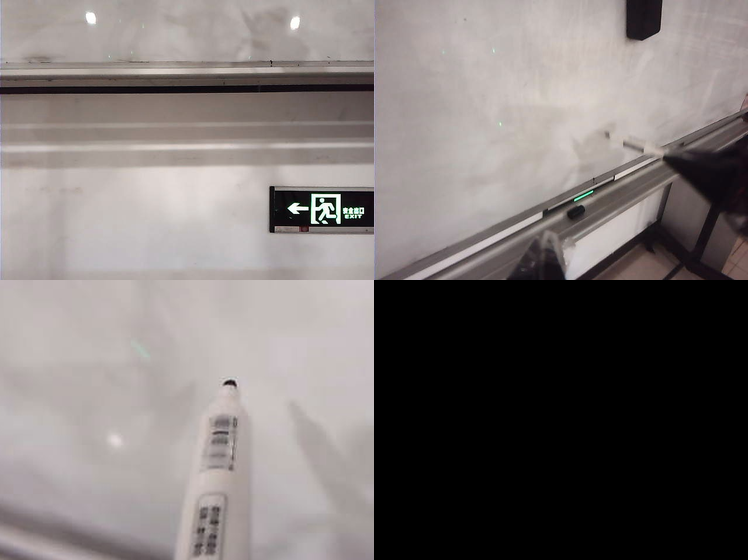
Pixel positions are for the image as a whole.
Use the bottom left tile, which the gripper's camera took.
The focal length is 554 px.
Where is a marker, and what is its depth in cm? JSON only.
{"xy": [213, 510], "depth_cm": 10.9}
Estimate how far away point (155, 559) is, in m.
0.33
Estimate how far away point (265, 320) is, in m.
0.24
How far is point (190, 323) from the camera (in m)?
0.26
